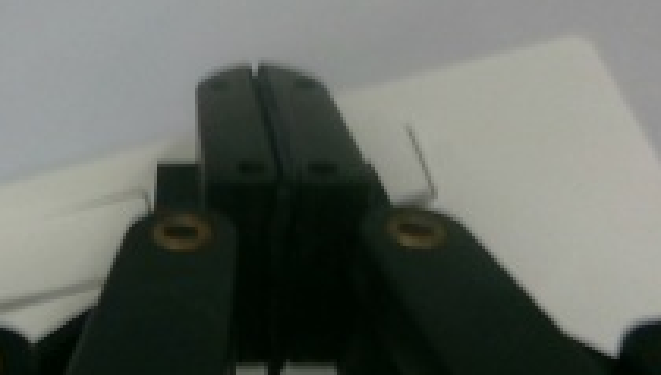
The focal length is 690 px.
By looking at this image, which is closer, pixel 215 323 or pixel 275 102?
pixel 215 323

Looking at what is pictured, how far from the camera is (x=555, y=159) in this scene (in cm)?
11.8

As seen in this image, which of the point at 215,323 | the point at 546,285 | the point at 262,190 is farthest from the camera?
the point at 546,285

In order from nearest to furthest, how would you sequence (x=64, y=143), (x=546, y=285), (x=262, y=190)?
(x=262, y=190), (x=546, y=285), (x=64, y=143)

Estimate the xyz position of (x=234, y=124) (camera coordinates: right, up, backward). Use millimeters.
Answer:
(-14, 9, -97)

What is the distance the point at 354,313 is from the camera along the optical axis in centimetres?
8.8

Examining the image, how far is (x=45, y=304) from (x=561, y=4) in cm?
12.2

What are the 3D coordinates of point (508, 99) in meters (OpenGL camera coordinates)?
(0.029, 0.015, -0.122)

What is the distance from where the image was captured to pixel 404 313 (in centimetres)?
6.9

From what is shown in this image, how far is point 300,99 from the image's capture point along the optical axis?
0.104m

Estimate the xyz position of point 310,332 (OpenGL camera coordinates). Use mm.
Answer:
(-3, -18, -89)

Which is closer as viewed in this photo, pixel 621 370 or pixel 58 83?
pixel 621 370

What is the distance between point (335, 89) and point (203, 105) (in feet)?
0.168

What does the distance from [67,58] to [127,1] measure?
20mm

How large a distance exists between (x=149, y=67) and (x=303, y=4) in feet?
0.125

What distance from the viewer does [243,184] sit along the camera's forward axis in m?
0.083

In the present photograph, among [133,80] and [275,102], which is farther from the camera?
[133,80]

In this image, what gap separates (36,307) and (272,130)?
0.049m

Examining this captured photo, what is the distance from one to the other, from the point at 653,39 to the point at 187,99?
97 mm

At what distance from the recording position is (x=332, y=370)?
91mm

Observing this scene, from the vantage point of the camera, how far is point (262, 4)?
0.157 m

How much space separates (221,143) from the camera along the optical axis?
92 mm

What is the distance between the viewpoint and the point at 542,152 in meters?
0.118
